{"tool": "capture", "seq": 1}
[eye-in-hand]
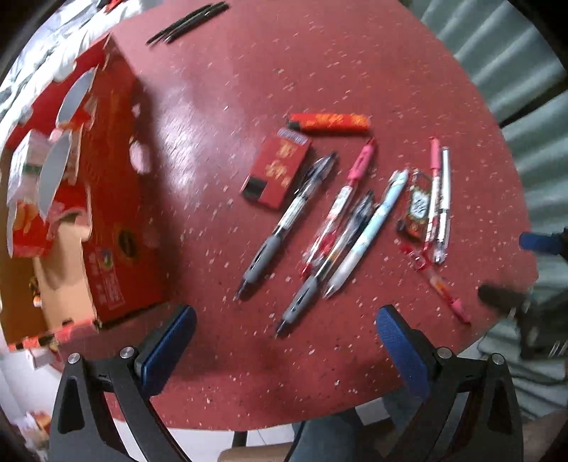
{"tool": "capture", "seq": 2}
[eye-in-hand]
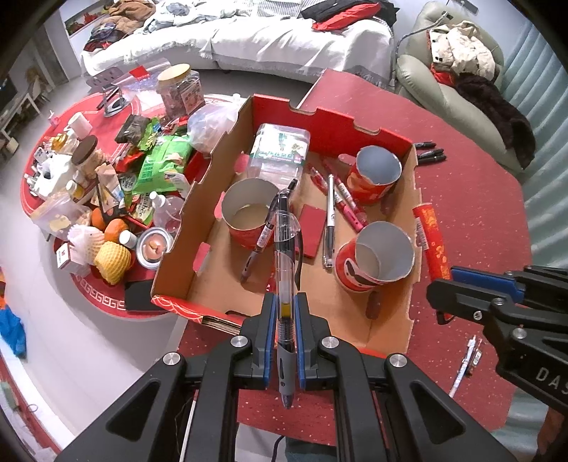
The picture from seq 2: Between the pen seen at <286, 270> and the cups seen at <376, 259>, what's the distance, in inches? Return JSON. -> {"estimate_in": 7.9}
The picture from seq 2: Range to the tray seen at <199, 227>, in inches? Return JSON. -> {"estimate_in": 9.5}
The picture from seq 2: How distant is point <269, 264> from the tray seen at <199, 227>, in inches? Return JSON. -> {"estimate_in": 3.8}
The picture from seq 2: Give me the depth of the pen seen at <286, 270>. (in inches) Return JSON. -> {"estimate_in": 4.6}
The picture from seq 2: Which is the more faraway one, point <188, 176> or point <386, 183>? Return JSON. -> {"estimate": "point <188, 176>"}
